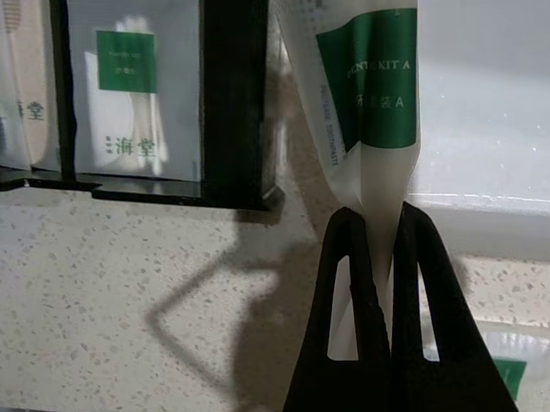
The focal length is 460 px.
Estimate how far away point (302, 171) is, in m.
0.262
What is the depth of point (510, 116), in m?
0.388
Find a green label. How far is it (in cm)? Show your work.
Pixel: (367, 49)
Edge pixels: (365, 14), (374, 146)
Apparent size = √((374 - 365)² + (146 - 14)²) = 132 px
Real size ≈ 3.0 cm
Depth = focal length × real size / apparent size = 460 × 3.0 / 132 = 10.5 cm
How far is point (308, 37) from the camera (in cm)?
10.6
